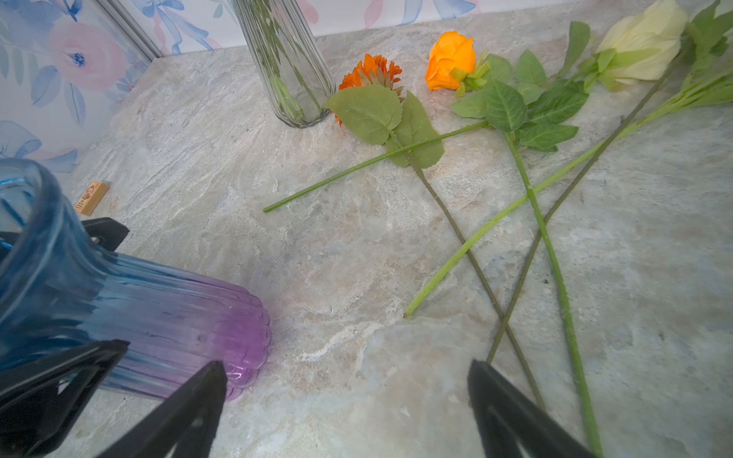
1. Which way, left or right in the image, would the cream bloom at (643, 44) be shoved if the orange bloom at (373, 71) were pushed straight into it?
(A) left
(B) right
B
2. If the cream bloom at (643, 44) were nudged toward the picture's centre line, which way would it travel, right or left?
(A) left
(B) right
A
